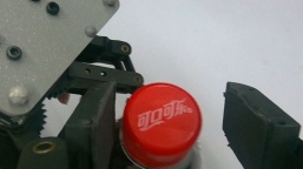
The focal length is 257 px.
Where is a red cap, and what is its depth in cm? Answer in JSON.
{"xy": [162, 122], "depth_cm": 8.6}
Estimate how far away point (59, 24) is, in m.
0.074
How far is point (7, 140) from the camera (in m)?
0.100
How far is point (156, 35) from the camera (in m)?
0.361
